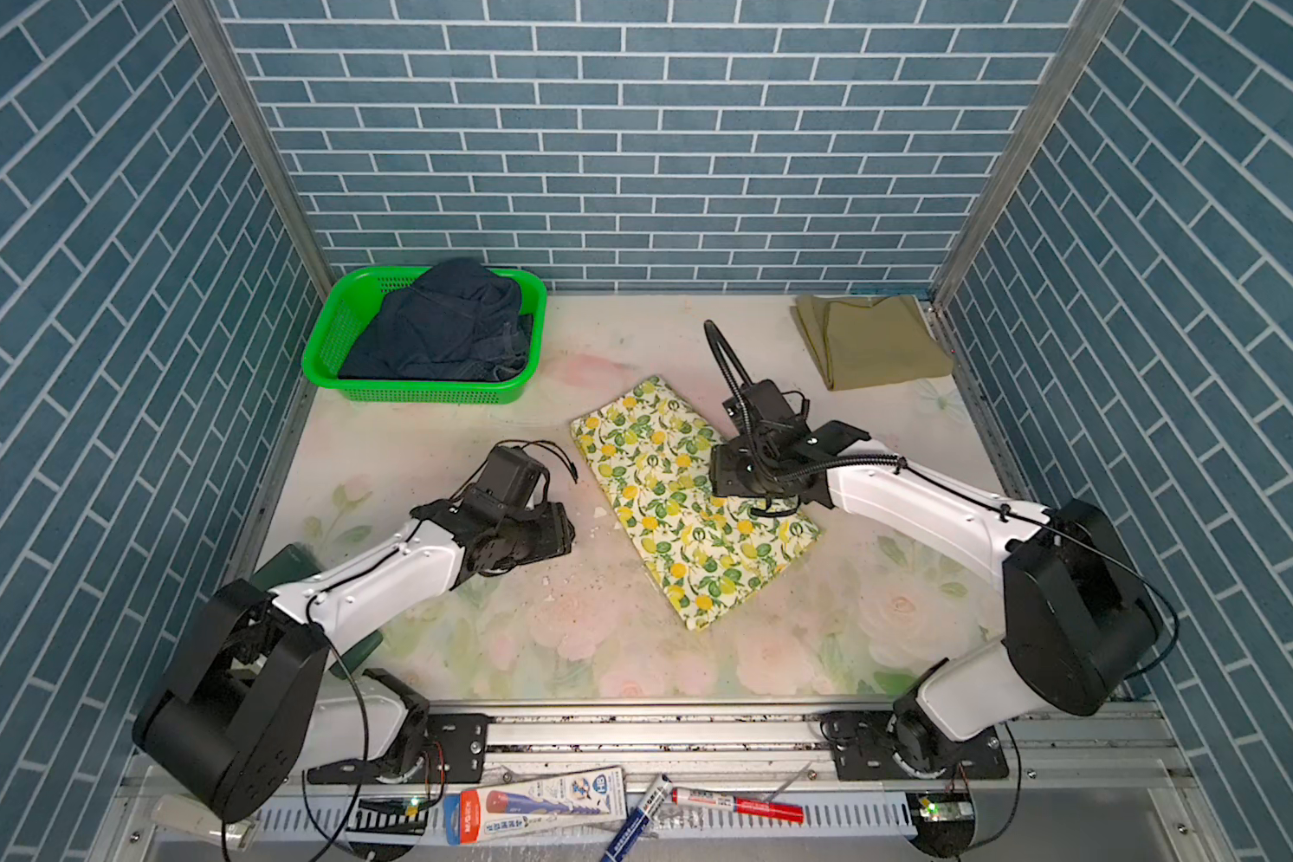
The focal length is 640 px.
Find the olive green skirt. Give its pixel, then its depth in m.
(882, 340), 1.154 m
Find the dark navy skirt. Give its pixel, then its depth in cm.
(462, 320), 110.9 cm
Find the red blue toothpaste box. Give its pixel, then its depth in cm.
(585, 797), 70.8 cm
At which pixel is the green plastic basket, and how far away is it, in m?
(347, 297), 1.130 m
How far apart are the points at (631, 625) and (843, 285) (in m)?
0.791
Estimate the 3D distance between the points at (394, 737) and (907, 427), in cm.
87.3
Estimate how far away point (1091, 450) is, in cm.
88.5
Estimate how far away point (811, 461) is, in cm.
62.9
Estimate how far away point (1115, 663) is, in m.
0.448
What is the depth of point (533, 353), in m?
1.033
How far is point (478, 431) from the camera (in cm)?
104.9
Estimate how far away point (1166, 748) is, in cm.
77.1
